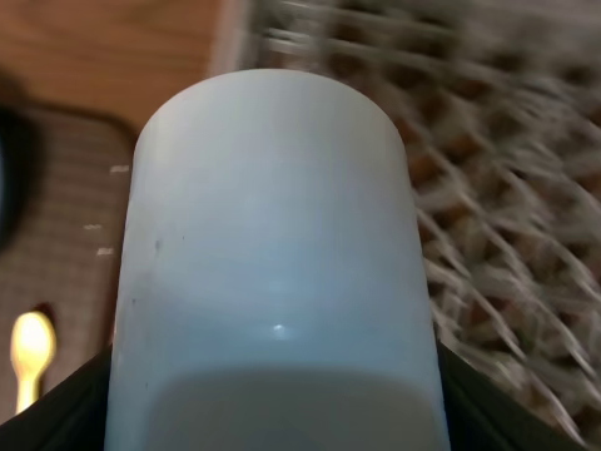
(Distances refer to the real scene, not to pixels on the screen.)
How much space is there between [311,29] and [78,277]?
0.295m

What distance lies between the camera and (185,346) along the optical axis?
0.214ft

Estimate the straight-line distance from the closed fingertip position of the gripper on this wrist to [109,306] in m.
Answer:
0.292

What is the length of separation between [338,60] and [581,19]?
17.7 cm

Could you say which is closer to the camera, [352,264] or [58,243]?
[352,264]

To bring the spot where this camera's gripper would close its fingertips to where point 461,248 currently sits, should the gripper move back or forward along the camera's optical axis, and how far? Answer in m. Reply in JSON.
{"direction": "forward", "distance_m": 0.244}

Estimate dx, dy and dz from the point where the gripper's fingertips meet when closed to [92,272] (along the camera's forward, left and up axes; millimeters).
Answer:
(246, 174, -7)

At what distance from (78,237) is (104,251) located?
0.028m

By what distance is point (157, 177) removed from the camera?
0.083 m

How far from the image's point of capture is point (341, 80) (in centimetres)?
34.9

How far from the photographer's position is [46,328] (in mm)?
327

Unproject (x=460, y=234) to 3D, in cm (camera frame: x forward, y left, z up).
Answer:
(34.1, -12.8, -0.8)

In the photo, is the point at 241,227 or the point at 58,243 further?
the point at 58,243

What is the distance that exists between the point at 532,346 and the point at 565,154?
154mm

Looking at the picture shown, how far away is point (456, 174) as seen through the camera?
0.344 meters

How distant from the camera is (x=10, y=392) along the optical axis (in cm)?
33.1

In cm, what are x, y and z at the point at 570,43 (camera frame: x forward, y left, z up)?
(32.8, -20.6, 14.0)

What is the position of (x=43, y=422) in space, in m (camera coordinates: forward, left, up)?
(0.060, 0.040, -0.031)

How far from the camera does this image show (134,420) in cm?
6.5

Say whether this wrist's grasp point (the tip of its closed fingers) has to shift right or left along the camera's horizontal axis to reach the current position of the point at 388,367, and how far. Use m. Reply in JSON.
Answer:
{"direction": "right", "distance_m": 0.023}

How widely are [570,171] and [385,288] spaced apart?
0.335 m

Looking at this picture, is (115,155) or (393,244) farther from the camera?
(115,155)

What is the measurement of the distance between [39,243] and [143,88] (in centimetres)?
16.8

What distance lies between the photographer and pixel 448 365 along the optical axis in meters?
0.089

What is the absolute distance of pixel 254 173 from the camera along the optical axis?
7.5 centimetres
